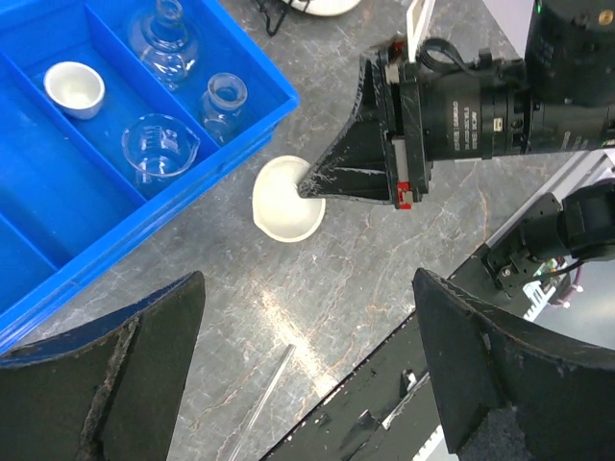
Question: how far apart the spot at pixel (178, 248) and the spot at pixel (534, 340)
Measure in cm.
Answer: 34 cm

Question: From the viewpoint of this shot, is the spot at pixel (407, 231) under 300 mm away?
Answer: no

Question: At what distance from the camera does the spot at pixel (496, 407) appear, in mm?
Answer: 83 mm

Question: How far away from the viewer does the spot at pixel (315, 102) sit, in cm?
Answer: 47 cm

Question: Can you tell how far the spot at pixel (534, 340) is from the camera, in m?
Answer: 0.08 m

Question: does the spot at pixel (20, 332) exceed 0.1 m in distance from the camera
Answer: yes

